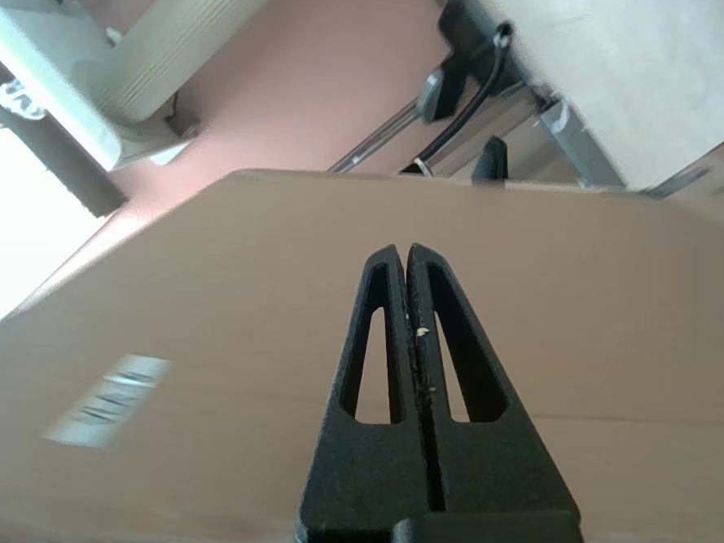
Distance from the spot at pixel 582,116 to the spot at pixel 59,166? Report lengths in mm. 1223 mm
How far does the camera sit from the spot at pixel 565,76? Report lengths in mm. 772 mm
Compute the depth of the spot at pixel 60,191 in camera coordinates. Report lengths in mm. 1408 mm
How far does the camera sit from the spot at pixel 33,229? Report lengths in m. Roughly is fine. 1.44 m
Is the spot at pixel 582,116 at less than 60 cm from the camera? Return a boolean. False
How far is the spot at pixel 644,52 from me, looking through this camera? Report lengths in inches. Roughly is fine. 20 in
